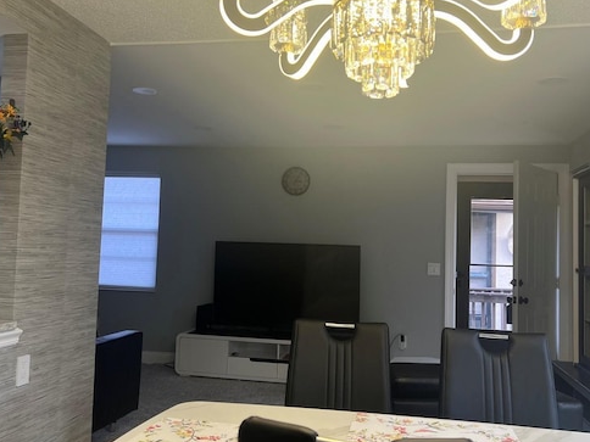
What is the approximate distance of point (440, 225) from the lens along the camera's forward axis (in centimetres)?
533

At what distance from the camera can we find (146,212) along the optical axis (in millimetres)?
6001

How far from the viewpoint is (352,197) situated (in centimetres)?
554

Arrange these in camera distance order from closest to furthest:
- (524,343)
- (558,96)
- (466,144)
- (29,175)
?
(524,343) → (29,175) → (558,96) → (466,144)

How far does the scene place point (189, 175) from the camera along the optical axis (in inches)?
232

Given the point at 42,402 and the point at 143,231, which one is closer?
the point at 42,402

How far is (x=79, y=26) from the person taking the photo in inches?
102

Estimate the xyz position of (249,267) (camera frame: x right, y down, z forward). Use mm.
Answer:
(-488, 495, 5387)

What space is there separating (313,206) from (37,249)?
3566mm

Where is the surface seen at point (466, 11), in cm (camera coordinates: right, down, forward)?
(47, -57, 136)

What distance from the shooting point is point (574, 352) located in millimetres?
4817

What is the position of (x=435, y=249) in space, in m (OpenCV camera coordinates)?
(1.50, 0.30, 5.34)

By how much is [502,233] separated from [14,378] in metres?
6.87

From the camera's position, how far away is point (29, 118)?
2.29 meters

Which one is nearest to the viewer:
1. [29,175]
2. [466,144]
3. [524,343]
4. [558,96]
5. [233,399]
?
[524,343]

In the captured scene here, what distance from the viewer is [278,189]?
5.70m

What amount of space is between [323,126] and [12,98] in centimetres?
285

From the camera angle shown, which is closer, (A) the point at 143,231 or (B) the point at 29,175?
(B) the point at 29,175

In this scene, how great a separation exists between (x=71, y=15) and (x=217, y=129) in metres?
2.43

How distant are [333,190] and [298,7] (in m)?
4.25

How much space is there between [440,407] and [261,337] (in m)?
3.34

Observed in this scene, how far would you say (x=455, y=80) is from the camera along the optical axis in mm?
3290

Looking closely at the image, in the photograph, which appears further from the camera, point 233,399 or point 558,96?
point 233,399
